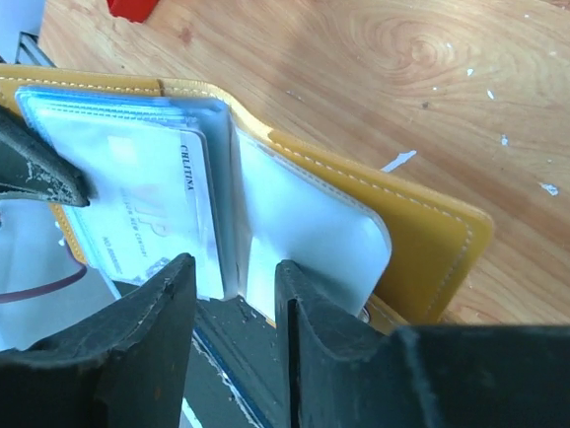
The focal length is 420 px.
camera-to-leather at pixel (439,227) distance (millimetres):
105
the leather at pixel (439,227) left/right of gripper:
right
